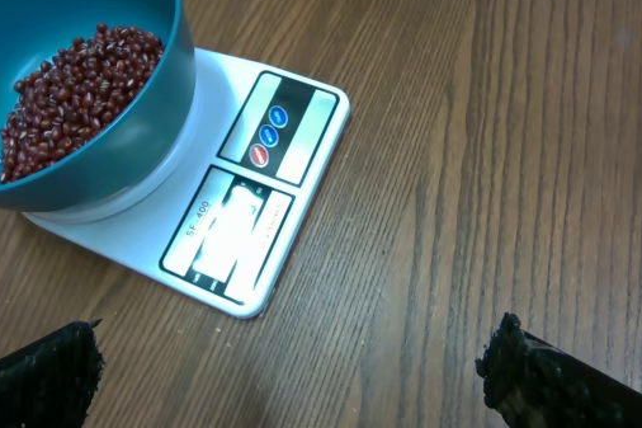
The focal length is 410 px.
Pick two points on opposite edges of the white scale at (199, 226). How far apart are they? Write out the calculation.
True span ≈ 15.0 cm
Edge pixels: (140, 271), (236, 57)
Apparent span = √((236 − 140)² + (271 − 57)²) = 235 px
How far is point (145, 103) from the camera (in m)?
0.18
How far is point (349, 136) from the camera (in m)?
0.26
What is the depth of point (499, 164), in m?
0.24
